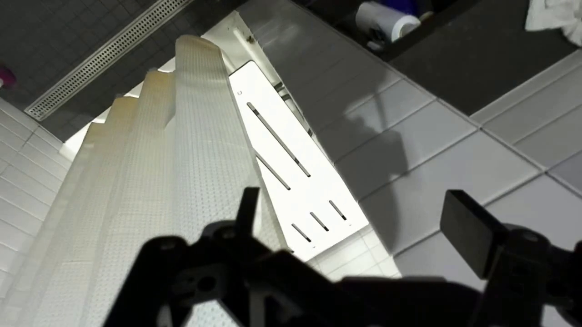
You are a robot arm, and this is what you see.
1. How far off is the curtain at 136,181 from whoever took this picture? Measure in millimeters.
767 millimeters
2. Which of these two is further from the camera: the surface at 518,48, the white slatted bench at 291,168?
The white slatted bench at 291,168
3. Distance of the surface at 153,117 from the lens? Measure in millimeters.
998 millimeters
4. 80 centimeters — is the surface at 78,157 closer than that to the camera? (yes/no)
No
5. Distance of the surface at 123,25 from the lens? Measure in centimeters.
125.0 centimeters
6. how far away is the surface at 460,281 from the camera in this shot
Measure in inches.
9.7 inches
